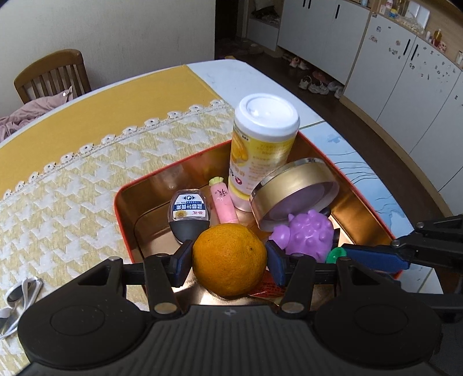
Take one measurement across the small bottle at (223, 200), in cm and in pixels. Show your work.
Physical span ~ 1.7 cm
Edges: (214, 204), (231, 198)
Span in pixels = sqrt((231 - 214)**2 + (204 - 198)**2) = 18 px
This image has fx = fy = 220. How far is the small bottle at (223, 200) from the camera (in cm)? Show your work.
Distance = focal length * physical span / span in pixels = 220 * 1.7 / 18 = 20.8 cm
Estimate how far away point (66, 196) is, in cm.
21.9
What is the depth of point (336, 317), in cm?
5.0
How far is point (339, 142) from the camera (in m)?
0.301
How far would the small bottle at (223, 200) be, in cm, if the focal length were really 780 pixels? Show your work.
Distance = focal length * physical span / span in pixels = 780 * 1.7 / 18 = 73.7 cm
